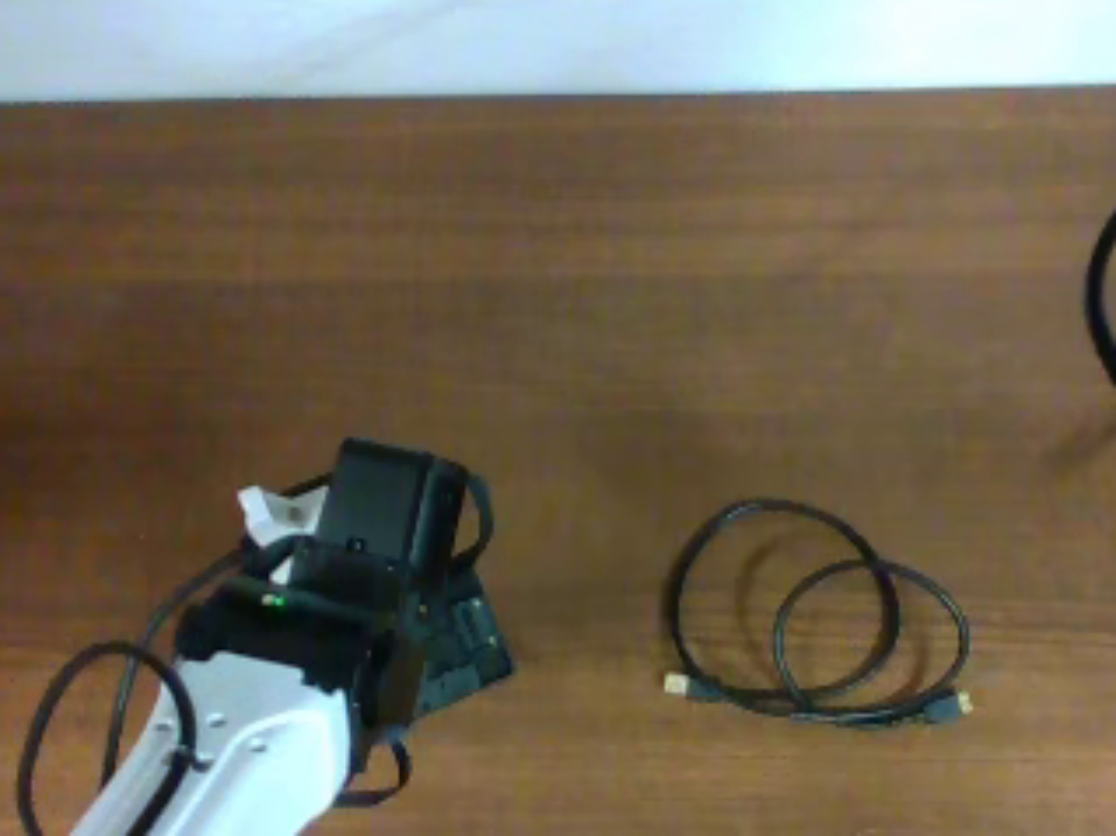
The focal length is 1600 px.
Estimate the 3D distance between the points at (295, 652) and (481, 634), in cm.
22.7
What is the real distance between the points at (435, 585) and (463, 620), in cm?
11.7
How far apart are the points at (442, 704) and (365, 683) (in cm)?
18.2
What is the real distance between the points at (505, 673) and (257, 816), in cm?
28.0
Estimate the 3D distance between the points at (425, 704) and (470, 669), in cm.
2.8
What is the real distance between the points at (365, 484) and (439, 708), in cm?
15.9
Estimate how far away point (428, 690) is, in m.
0.787
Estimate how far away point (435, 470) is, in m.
0.688
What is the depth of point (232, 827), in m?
0.524
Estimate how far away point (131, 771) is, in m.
0.534
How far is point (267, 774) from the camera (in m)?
0.545
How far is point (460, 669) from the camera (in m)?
0.790
